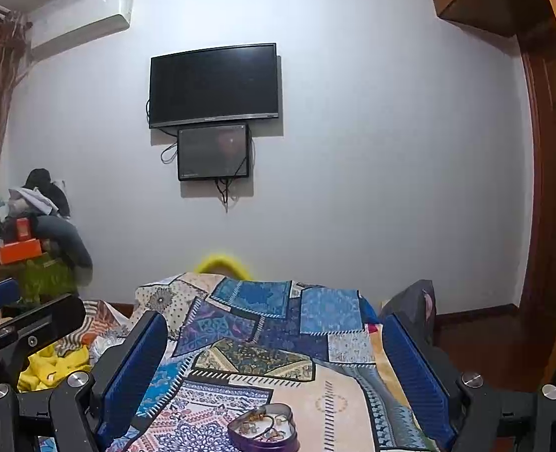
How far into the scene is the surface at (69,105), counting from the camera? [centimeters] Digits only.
161
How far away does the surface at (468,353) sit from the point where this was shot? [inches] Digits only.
57
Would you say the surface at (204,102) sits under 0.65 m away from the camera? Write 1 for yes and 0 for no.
0
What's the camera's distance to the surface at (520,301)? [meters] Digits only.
1.69
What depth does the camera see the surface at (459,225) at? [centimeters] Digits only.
169
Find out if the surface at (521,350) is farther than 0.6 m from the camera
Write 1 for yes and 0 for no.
1
